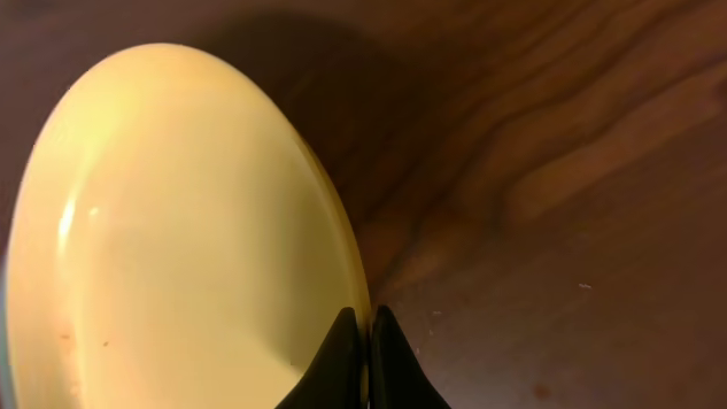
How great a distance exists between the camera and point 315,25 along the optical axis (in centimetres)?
19.4

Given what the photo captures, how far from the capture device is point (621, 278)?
154 millimetres

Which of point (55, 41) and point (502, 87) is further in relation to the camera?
point (55, 41)

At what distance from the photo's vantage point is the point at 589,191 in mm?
160

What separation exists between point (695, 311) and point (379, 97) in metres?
0.160

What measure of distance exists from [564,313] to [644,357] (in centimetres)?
3.3

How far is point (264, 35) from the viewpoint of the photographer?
20.0cm

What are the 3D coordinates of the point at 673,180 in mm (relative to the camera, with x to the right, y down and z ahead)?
(129, -10, 154)

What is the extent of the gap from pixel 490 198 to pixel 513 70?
0.199 feet

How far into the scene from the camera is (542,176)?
16.4cm

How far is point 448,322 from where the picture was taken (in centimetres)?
16.5

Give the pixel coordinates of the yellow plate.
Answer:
(179,238)

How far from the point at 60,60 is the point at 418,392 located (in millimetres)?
283

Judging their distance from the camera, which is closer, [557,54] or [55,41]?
[557,54]

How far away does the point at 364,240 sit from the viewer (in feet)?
0.578

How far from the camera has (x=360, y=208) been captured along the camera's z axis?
17.8 cm

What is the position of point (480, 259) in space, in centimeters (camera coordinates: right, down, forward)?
(5.2, 2.4, 16.5)
